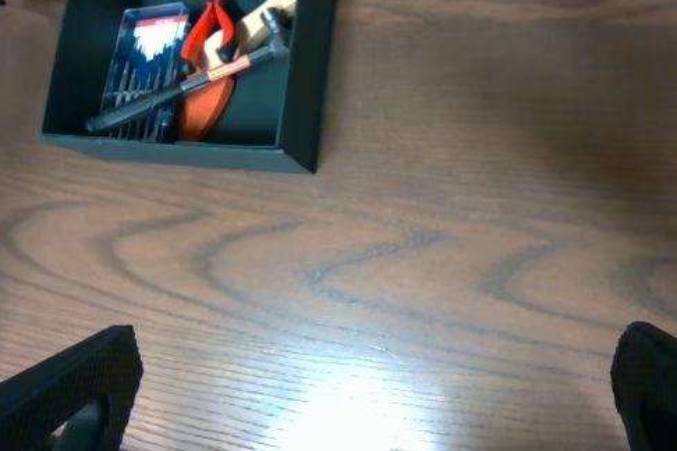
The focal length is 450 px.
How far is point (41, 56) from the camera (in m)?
0.45
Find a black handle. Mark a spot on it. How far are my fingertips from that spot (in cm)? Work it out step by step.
Where the fingertips would meet: at (350, 364), depth ≈ 9.5 cm
Black handle: at (134, 110), depth ≈ 35.7 cm
Forward = object depth − fingertip depth = 35.7 − 9.5 = 26.2 cm
Right of the fingertips ≈ -17.2 cm
Down from the fingertips ≈ -10.5 cm
Total distance = √(forward² + right² + down²) = √(26.2² + (-17.2)² + (-10.5)²) = 33.1 cm
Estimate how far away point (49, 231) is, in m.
0.41
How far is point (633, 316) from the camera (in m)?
0.31
